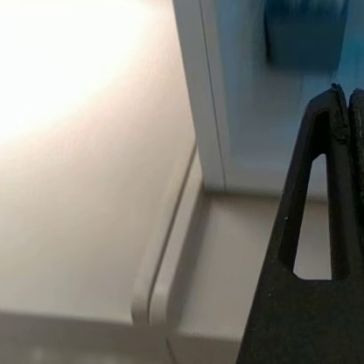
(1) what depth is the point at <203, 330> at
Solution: About 0.498 m from the camera.
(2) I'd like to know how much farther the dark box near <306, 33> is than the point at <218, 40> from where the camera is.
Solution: Around 0.130 m, I think.
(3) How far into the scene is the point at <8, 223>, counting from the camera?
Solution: Approximately 0.605 m.
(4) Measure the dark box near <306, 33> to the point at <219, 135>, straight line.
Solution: ~0.157 m
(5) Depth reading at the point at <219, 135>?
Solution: The point at <219, 135> sits about 0.517 m away.
